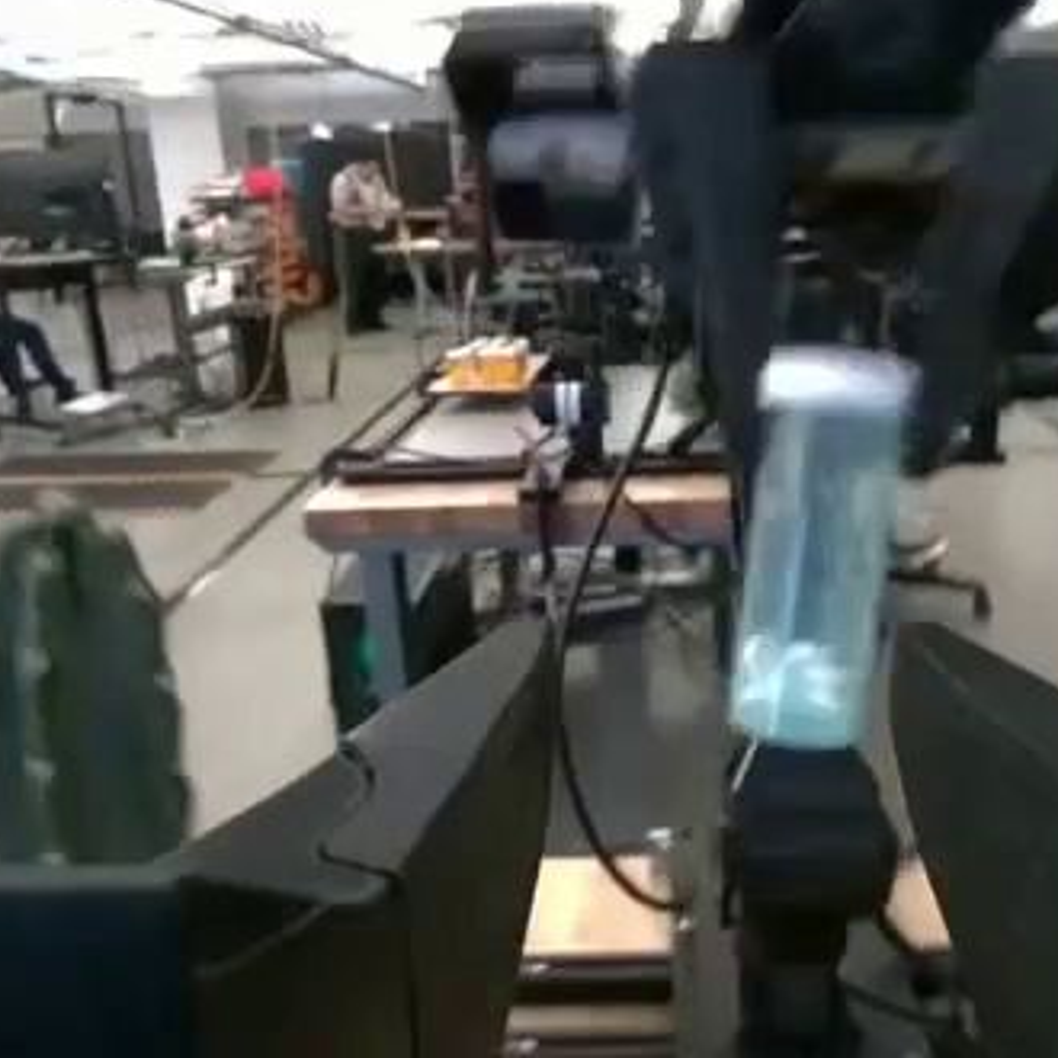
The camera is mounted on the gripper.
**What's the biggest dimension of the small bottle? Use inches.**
2.2

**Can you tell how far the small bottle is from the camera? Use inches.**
5.5

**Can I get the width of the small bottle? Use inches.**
0.8

